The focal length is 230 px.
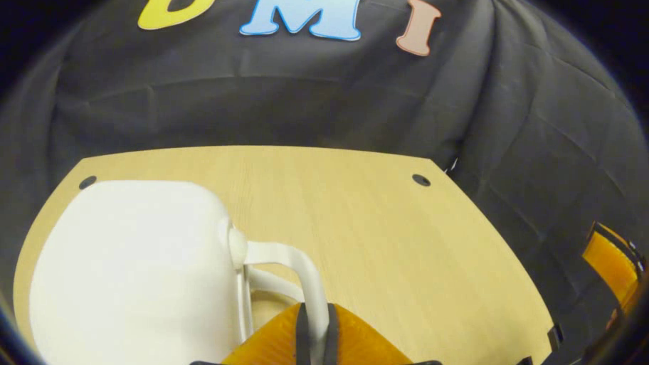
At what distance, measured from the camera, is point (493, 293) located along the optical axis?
0.281 m

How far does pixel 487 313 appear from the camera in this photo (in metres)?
0.245

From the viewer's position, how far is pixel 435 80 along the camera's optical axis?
2.335 ft

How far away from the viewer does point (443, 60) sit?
0.665 m

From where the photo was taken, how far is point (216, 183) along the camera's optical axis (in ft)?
1.232

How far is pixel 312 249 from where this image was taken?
29.5 centimetres

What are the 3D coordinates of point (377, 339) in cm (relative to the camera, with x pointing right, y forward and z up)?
(2.9, 8.8, -9.0)

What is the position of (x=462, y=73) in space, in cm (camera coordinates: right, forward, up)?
(51.8, 65.4, 49.4)

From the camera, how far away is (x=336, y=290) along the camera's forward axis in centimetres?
25.2

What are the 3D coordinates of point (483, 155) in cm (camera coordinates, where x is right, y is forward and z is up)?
(60.2, 71.2, 14.1)

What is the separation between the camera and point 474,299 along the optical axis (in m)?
0.267

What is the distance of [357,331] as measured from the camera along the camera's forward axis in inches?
3.85
